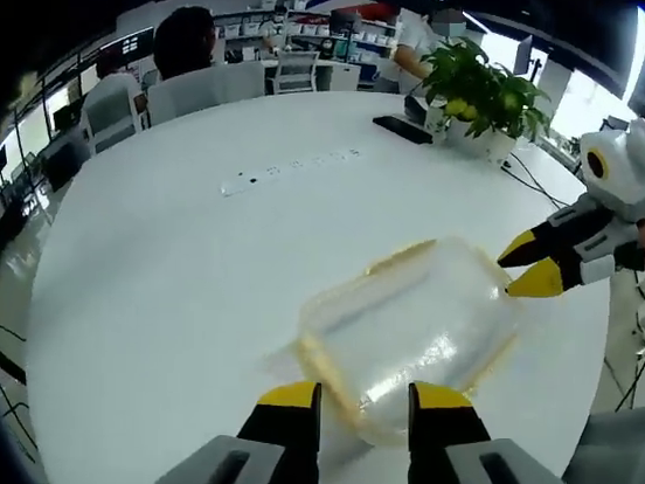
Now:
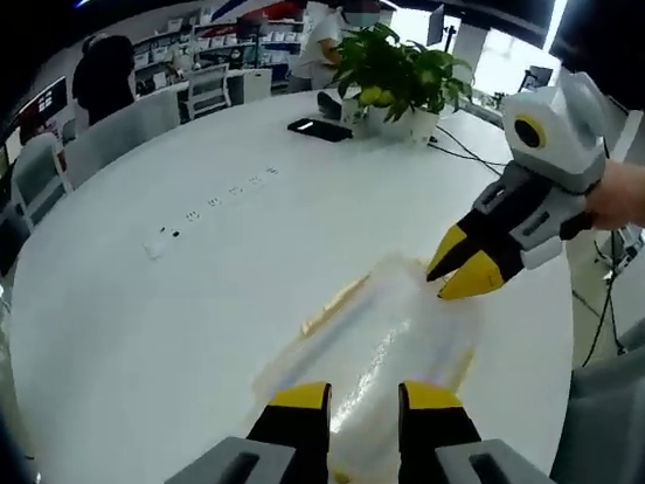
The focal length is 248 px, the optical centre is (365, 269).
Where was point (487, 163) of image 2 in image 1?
[554, 199]
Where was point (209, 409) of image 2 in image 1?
[240, 334]
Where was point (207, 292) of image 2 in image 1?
[272, 234]
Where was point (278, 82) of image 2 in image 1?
[364, 81]
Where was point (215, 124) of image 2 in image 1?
[302, 101]
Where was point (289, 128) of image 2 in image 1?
[374, 120]
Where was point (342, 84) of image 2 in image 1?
[429, 94]
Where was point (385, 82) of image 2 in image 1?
[470, 98]
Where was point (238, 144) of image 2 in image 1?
[325, 123]
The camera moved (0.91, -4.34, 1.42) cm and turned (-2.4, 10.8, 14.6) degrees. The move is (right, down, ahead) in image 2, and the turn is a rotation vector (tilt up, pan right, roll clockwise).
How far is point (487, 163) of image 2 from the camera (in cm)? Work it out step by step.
Same point in image 1: (554, 199)
Lens distortion: too large to triangulate
Estimated depth ≈ 66.9 cm
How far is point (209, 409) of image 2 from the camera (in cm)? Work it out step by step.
Same point in image 1: (240, 334)
Lens distortion: too large to triangulate
Estimated depth ≈ 16.2 cm
